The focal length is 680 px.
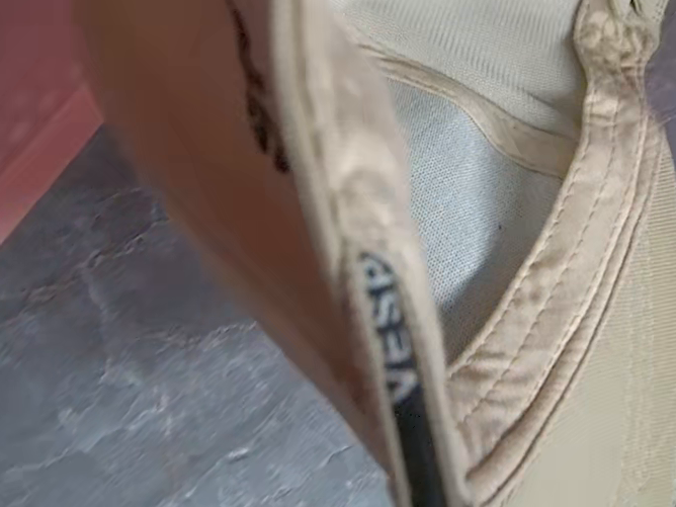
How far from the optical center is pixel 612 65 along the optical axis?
0.208 metres

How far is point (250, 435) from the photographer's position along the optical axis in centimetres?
31.8

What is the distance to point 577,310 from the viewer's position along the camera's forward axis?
0.182 m

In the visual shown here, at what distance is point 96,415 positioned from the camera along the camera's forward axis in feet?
0.970

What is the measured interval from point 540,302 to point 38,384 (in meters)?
0.200

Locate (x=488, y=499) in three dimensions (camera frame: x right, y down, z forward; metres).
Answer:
(0.032, 0.047, 0.143)

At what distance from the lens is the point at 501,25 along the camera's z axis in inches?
8.15

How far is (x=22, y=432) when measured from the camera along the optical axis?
0.938 feet

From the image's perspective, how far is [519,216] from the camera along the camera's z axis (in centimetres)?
20.0

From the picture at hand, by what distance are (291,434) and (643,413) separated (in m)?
0.176

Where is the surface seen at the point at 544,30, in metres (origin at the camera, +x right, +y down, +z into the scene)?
(0.067, -0.068, 0.208)

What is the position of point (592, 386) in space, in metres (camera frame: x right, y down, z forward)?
(0.068, 0.033, 0.178)

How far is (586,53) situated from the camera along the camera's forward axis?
208mm

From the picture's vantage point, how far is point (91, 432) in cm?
29.5
